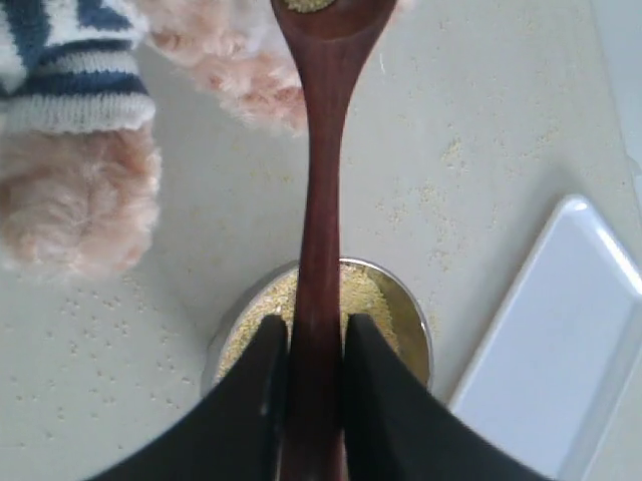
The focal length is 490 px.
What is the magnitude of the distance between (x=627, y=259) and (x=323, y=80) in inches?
19.13

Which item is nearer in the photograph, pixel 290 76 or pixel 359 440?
pixel 359 440

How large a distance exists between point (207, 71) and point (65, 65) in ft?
0.158

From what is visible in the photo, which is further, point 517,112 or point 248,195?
point 517,112

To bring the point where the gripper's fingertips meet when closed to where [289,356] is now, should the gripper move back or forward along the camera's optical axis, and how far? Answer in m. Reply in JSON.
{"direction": "back", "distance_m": 0.019}

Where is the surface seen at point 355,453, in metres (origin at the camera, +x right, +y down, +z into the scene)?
(0.007, 0.044, 0.094)

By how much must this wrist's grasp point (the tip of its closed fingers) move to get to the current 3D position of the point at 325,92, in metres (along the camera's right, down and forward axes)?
(0.002, -0.063, 0.002)

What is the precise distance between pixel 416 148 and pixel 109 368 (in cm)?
25.4

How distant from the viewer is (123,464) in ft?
0.202

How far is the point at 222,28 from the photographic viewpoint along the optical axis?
16.4cm

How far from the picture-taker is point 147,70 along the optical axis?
0.279 m

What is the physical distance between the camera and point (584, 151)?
47.6cm

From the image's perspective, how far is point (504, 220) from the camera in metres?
0.423

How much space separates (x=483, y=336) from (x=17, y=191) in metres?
0.364

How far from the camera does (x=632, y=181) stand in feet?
1.686

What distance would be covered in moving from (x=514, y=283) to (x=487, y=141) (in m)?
0.122

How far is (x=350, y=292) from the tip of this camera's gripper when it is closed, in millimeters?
174

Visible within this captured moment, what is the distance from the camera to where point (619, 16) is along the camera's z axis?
454mm

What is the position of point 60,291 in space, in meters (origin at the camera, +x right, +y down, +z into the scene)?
(-0.134, 0.037, 0.259)

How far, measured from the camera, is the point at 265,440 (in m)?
0.069

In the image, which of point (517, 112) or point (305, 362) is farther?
point (517, 112)

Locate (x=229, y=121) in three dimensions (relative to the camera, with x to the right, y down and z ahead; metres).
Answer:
(-0.055, -0.060, 0.302)

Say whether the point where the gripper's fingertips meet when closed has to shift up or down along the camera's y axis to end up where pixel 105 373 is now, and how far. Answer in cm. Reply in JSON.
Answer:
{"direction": "down", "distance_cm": 5.1}

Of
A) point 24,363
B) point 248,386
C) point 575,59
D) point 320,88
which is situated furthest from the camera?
point 575,59

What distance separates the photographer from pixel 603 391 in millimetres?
491

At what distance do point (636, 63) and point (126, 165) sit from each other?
483 millimetres

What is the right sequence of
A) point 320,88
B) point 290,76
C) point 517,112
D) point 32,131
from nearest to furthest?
1. point 320,88
2. point 32,131
3. point 290,76
4. point 517,112
